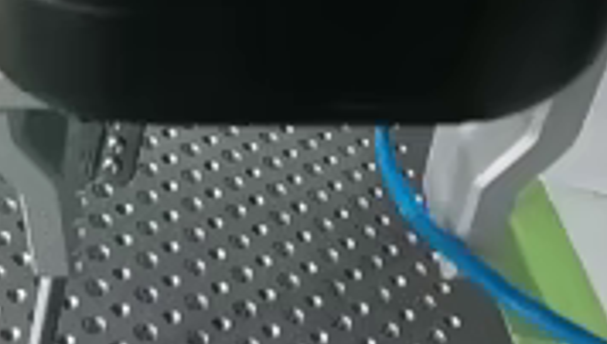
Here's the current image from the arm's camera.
Prompt: Work out how far point 502,315 is from the camera's viewpoint. I need it in mm. Answer in JSON.
Response: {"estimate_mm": 454}

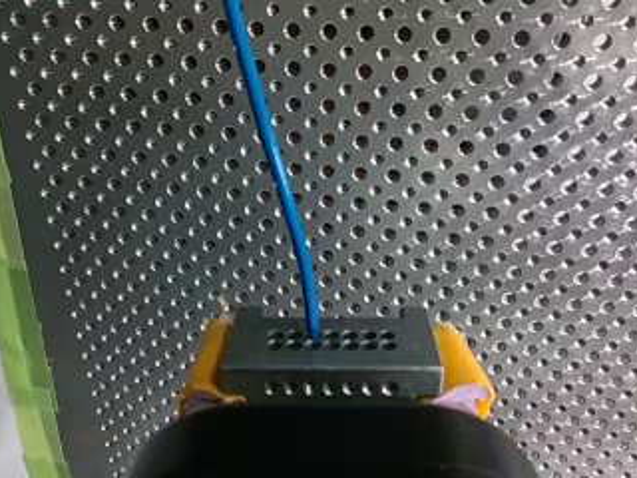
Prompt: Work out how far point 22,379 is from the camera's viewpoint. I need it in mm. Answer in JSON.
Response: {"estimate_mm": 501}

